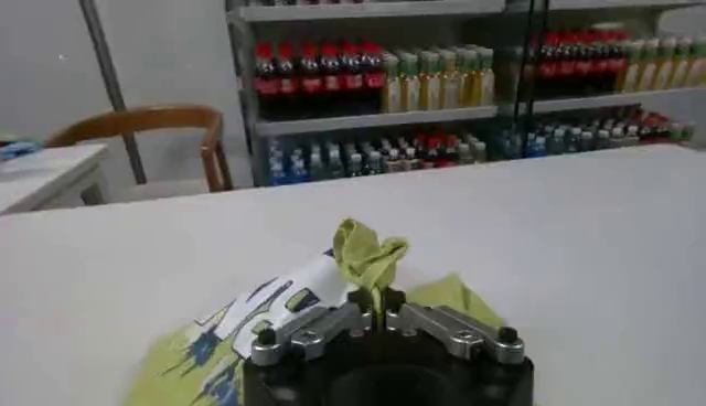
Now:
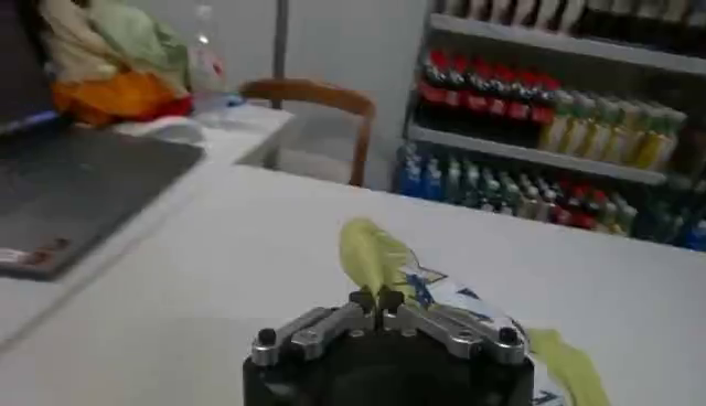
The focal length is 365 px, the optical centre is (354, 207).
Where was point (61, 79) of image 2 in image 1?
out of view
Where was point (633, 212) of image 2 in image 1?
[483, 146]
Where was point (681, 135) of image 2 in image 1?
[493, 68]
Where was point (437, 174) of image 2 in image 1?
[300, 163]
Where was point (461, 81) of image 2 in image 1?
[290, 67]
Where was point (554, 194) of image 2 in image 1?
[413, 150]
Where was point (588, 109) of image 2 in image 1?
[414, 65]
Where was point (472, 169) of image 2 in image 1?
[333, 149]
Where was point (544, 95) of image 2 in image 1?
[372, 61]
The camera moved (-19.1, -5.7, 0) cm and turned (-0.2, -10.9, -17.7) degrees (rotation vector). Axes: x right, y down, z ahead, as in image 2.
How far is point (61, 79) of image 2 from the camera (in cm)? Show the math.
Same point in image 1: out of view, so can't triangulate
Depth ≈ 67.7 cm
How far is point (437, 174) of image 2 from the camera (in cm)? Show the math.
Same point in image 1: (300, 163)
Lens distortion: small
Corrected for the turn = (300, 163) rotated by (0.2, 10.9, 17.7) degrees = (385, 158)
Parallax in x = 385 - 437 = -52 px
Pixels from centre = 385 - 354 = 31 px
Depth = (focal length · move right - pixels from centre · move ahead) / parallax = (365 · (-19.1) - 31 · 0) / (-52) = (-6971.5 - 0) / (-52) = -6971.5 / (-52) = 134.1 cm
